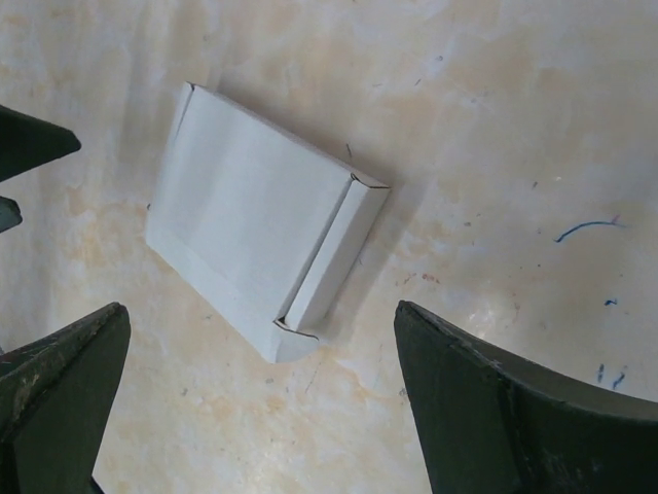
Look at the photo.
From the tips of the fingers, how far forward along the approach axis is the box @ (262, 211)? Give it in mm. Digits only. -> 75
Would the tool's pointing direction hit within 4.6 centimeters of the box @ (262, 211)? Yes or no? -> Yes
